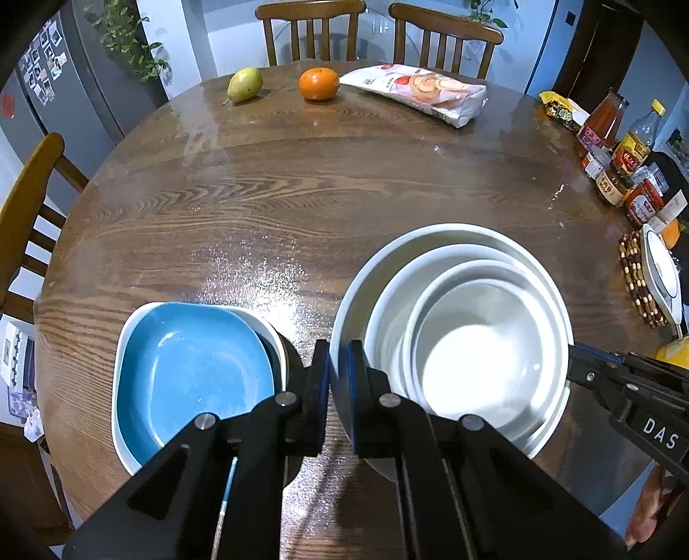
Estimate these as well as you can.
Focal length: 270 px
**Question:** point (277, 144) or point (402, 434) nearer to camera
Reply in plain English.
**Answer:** Of point (277, 144) and point (402, 434), nearest the camera position is point (402, 434).

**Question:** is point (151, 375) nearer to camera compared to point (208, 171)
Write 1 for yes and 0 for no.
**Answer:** 1

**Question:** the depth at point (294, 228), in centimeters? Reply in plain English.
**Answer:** Point (294, 228) has a depth from the camera of 23.1 centimeters.

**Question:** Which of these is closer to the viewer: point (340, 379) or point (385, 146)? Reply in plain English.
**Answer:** Weighing point (340, 379) against point (385, 146) for camera distance, the nearer is point (340, 379).

